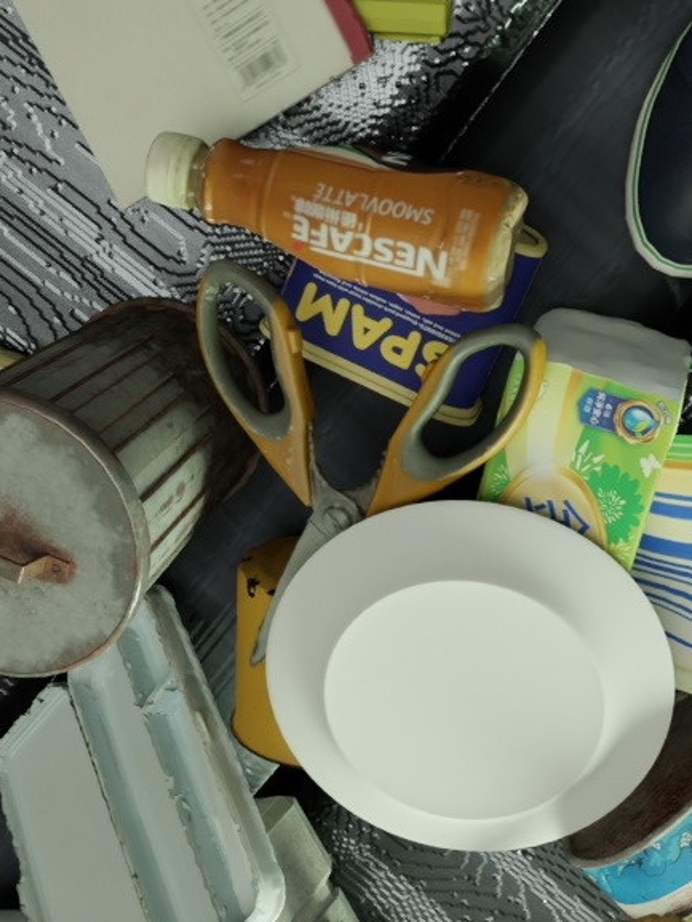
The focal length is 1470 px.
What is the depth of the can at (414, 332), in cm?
70.9
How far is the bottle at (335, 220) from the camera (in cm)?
64.6
